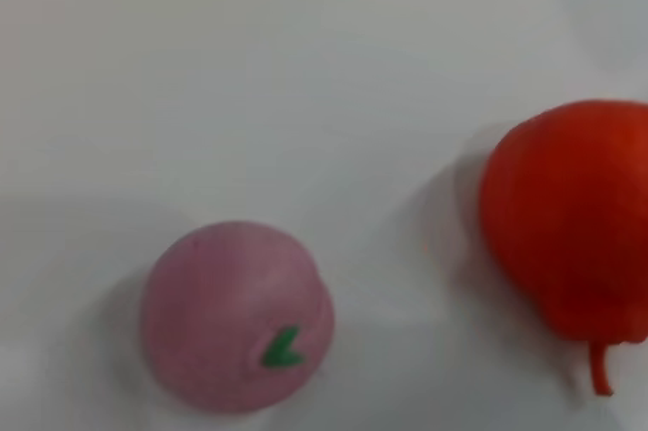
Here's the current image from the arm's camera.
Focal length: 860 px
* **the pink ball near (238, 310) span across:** 6.3 cm
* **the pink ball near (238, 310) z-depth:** 26.3 cm
